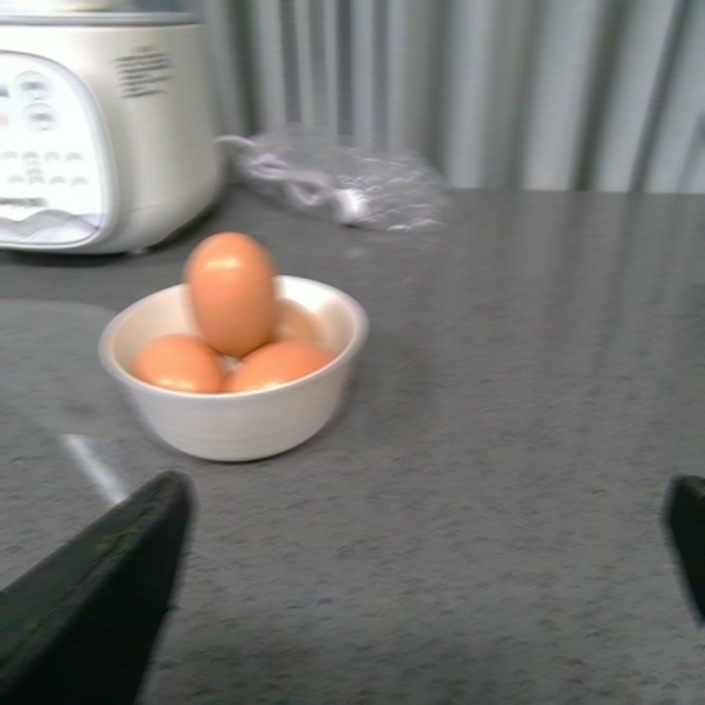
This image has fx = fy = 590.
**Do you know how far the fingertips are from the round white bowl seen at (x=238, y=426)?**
Around 6.0in

